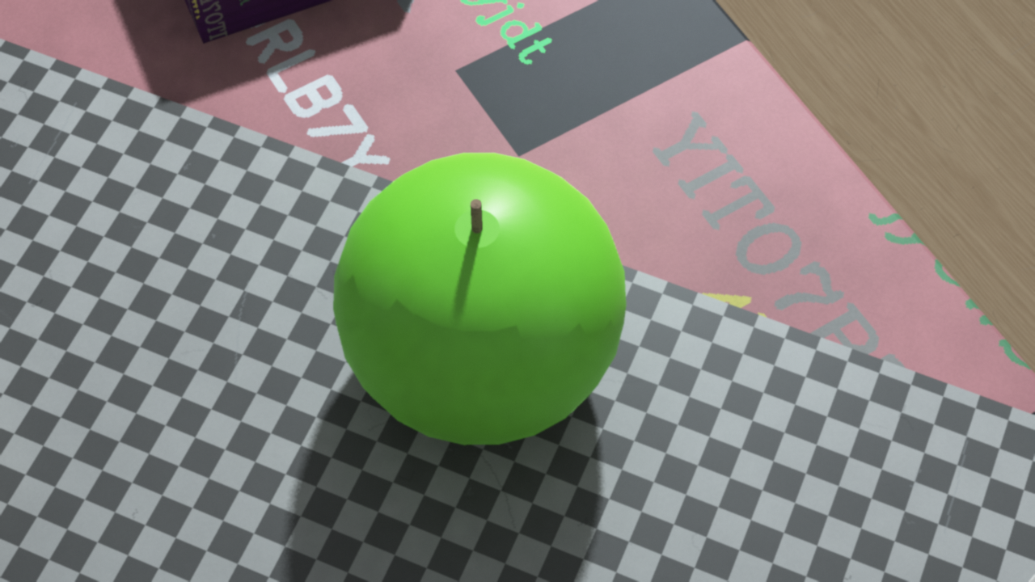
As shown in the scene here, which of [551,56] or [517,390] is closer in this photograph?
[517,390]

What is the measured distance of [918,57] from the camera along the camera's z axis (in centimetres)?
124.3

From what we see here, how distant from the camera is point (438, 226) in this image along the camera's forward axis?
0.37 meters

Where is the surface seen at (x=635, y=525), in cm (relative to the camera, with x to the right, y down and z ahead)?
(2.8, 5.6, 39.9)

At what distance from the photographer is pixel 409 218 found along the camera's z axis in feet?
1.21

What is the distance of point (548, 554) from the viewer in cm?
39.5

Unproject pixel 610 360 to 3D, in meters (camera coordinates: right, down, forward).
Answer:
(0.022, 0.016, 0.388)

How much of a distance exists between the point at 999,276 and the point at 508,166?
2.757 ft

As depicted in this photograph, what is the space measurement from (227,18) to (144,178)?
0.175 feet

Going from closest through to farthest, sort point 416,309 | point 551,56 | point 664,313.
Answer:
point 416,309 → point 664,313 → point 551,56

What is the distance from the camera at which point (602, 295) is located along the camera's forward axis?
0.37m

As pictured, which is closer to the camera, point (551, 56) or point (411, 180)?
point (411, 180)

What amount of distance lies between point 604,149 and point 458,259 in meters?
0.10

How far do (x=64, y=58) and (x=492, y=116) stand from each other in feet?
0.40

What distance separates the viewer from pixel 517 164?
0.38 m

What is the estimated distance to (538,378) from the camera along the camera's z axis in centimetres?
36.7

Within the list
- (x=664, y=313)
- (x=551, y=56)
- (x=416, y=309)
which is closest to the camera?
(x=416, y=309)

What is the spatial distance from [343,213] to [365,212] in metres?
0.06

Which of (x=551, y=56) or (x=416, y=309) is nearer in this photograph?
(x=416, y=309)

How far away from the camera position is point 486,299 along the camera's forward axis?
1.182 ft

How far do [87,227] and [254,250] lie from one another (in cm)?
4.5

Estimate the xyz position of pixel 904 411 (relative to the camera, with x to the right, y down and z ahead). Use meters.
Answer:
(0.096, 0.030, 0.414)

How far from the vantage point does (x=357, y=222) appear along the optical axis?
1.261ft
